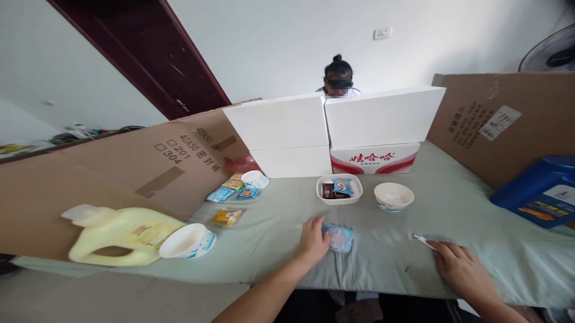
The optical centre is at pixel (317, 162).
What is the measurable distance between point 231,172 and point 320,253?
719 millimetres

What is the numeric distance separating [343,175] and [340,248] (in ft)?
1.075

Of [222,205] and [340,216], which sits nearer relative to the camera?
[340,216]

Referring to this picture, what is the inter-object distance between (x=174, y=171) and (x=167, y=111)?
1.875 meters

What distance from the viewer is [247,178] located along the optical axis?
0.651 meters

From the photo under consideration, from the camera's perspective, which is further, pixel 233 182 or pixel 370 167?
pixel 233 182

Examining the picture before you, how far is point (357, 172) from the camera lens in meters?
0.673

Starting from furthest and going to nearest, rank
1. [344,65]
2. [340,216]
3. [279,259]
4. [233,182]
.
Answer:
1. [344,65]
2. [233,182]
3. [340,216]
4. [279,259]

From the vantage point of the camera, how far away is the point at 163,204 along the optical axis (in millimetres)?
516

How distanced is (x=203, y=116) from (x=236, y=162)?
0.336m

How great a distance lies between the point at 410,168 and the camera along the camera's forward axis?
24.94 inches

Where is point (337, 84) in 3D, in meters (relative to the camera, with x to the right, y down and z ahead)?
(0.132, -0.682, 0.921)

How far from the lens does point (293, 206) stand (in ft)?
1.808

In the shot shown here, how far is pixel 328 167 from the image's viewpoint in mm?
641

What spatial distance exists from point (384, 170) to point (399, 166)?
63mm

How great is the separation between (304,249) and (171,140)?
2.339ft

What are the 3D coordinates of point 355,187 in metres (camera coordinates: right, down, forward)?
(0.159, 0.132, 0.593)

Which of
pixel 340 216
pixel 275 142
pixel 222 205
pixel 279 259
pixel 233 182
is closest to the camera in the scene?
pixel 279 259

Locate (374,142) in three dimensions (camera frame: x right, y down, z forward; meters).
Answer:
(0.215, -0.107, 0.533)

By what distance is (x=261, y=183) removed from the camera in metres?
0.674

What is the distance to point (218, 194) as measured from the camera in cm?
65.8

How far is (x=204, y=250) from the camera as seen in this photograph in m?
0.441

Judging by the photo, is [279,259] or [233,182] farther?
[233,182]
